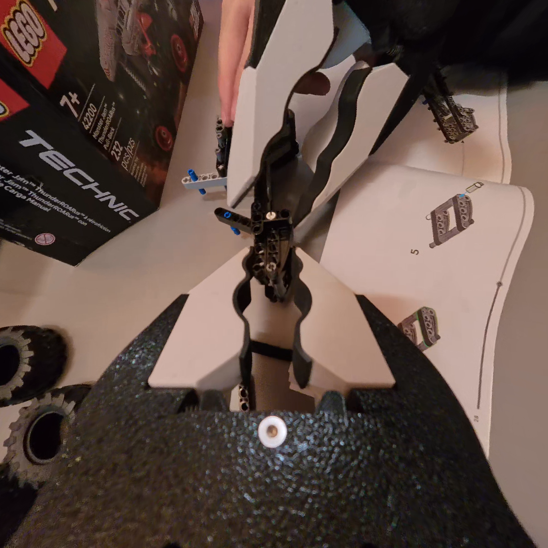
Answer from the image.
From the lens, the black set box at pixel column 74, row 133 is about 5.3 inches away.
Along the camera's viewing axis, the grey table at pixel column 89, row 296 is 7.7 inches out.
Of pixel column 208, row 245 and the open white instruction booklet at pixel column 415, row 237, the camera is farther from pixel column 208, row 245.
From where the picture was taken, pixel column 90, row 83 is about 5.5 inches away.
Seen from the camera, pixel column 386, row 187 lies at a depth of 6.9 inches.
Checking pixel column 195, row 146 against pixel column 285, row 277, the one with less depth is pixel column 285, row 277.
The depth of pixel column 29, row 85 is 4.3 inches.
